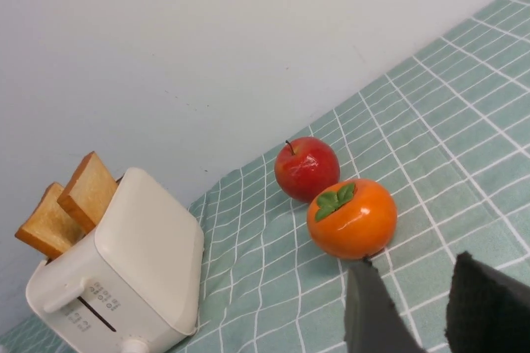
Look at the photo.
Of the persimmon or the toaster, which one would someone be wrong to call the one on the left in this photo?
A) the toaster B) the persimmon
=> B)
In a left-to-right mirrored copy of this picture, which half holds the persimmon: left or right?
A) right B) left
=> B)
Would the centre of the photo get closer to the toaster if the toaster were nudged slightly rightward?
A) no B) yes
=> B)
